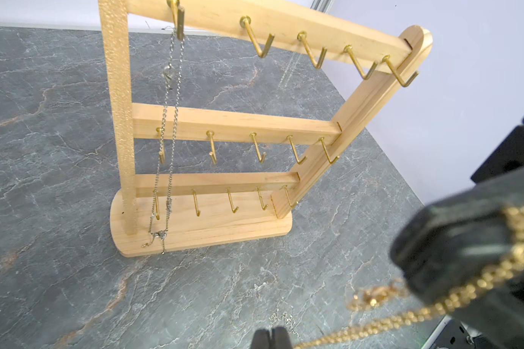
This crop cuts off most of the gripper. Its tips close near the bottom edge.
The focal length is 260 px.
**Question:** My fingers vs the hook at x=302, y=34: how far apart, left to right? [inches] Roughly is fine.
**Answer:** right 1 inch

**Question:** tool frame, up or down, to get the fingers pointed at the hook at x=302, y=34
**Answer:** up

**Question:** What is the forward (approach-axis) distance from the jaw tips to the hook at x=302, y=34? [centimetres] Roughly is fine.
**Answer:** 13 centimetres

